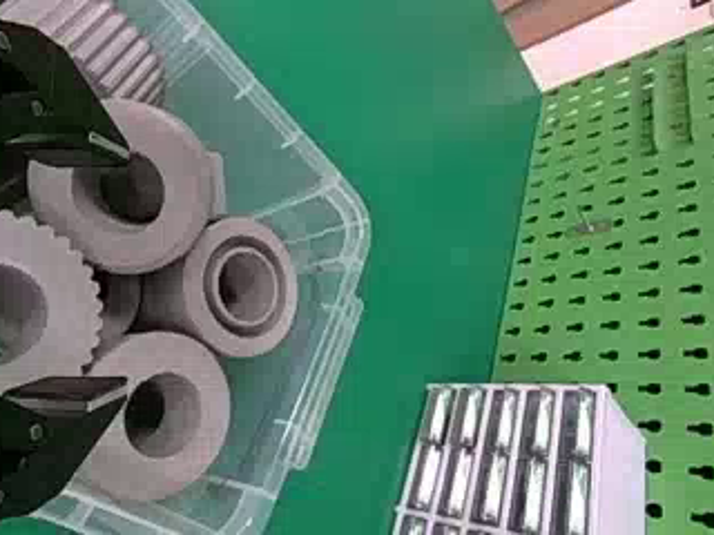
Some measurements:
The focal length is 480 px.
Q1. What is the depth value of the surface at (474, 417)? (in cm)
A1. Approx. 57.7cm

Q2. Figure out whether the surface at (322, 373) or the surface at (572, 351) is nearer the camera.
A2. The surface at (322, 373)

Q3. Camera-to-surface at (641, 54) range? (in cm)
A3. Approx. 103.7cm

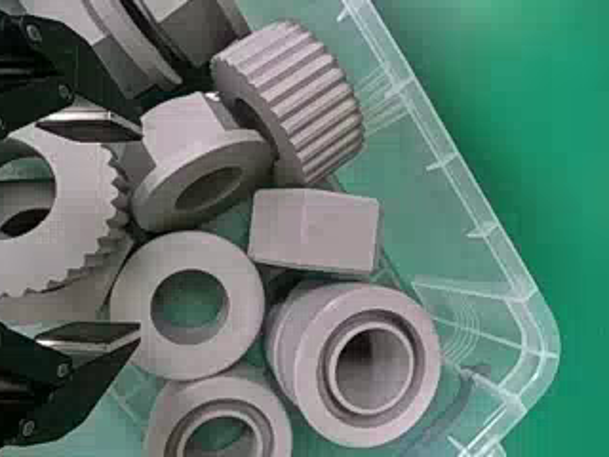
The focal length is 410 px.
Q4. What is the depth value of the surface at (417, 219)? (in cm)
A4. Approx. 28.2cm

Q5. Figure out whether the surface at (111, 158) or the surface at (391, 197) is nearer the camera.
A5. The surface at (111, 158)

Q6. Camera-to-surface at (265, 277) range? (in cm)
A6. Approx. 33.9cm

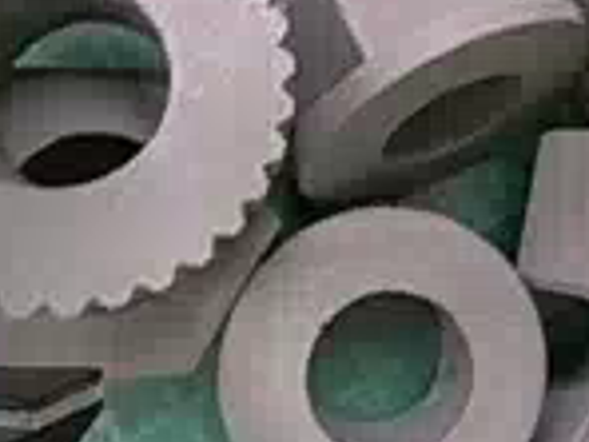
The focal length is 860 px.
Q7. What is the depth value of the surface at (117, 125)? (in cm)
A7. Approx. 24.9cm

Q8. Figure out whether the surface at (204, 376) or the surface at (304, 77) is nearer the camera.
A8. The surface at (304, 77)

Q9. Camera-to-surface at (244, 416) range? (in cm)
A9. Approx. 25.5cm

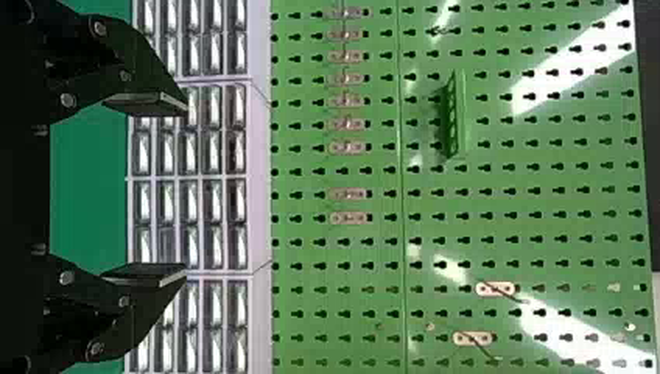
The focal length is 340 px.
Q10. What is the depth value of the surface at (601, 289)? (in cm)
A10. Approx. 67.6cm

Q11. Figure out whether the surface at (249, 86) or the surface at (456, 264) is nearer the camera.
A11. The surface at (249, 86)

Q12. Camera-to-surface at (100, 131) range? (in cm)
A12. Approx. 52.5cm

